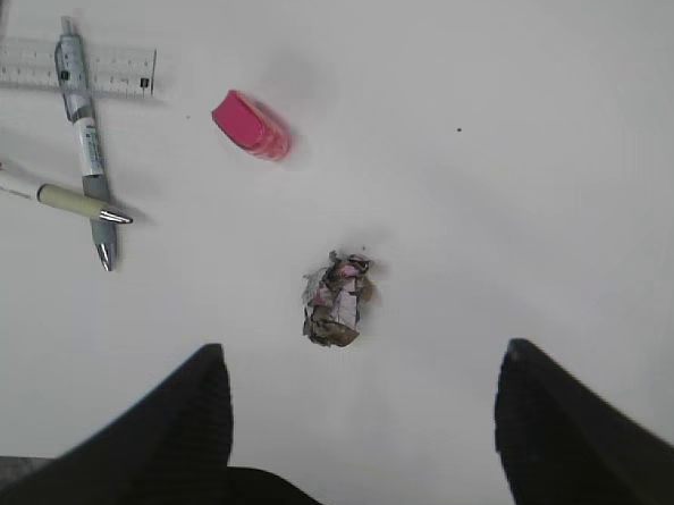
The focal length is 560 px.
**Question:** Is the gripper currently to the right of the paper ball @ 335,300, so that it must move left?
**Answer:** Yep

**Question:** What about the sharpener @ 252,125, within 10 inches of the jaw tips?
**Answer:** Yep

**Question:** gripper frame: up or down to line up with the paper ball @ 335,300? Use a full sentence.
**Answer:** To aim directly at the paper ball @ 335,300, the end effector must shift, in its own frame, down.

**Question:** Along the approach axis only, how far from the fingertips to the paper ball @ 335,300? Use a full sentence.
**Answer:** Along the tool axis, the paper ball @ 335,300 sits beyond the tool tip by 0.149 meters.

